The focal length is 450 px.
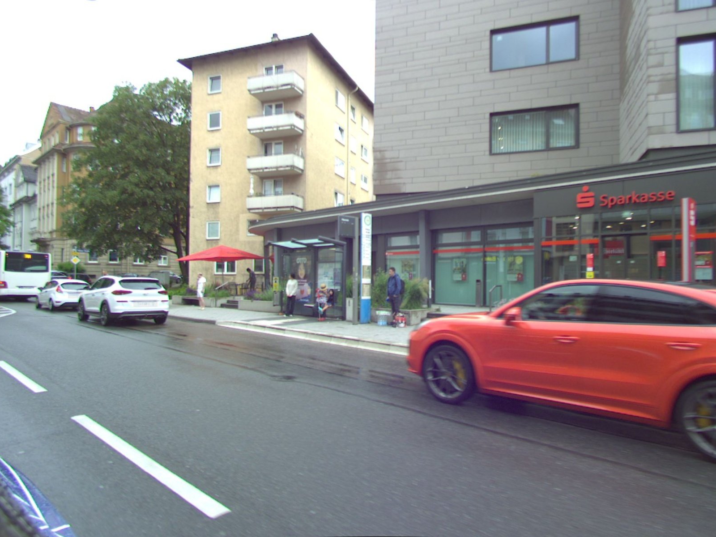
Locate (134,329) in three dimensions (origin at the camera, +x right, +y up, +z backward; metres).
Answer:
(-6.81, -1.80, -13.98)

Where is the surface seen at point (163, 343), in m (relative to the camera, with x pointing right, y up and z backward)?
(-6.17, -2.33, -14.53)

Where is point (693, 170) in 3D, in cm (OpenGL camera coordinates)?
(874, 249, -1124)

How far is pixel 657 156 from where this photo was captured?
12.6m

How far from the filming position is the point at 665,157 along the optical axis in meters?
12.5

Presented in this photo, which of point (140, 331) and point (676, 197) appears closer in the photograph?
point (676, 197)

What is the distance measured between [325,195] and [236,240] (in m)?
7.45

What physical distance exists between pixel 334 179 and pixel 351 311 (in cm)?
2275

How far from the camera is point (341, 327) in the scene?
13.2 m

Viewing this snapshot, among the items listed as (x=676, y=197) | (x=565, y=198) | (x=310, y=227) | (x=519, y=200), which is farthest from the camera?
(x=310, y=227)

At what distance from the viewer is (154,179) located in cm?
3678

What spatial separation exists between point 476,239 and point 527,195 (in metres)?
2.97

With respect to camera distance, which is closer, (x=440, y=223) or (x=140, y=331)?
(x=140, y=331)

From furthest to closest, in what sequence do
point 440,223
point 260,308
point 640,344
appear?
point 260,308, point 440,223, point 640,344

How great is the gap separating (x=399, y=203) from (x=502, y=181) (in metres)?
4.49

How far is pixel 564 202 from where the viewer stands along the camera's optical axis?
13517 mm

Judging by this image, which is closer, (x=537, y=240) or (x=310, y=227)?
(x=537, y=240)

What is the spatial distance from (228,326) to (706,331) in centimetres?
1350

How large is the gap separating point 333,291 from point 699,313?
11722 mm

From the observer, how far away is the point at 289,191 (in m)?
31.9

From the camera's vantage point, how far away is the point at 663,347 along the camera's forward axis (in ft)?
13.3

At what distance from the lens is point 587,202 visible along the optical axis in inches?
510

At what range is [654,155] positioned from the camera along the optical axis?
12.9 metres
